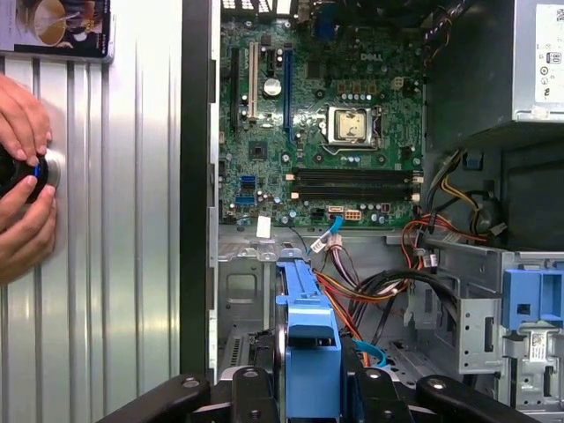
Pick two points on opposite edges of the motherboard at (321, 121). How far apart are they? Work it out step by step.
Actual size ≈ 22.6 cm
Endpoints: (319, 225), (323, 34)
Size in the image = √((323 − 319)² + (225 − 34)²) = 191 px
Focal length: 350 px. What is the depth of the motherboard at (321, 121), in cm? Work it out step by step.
Depth = focal length × actual size ÷ size in the image = 350 × 22.6 ÷ 191 = 41.4 cm
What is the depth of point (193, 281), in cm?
25.2
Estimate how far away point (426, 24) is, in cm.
38.9
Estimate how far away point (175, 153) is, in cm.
42.1
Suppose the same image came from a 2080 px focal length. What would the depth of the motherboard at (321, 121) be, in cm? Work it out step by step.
Depth = focal length × actual size ÷ size in the image = 2080 × 22.6 ÷ 191 = 246.1 cm
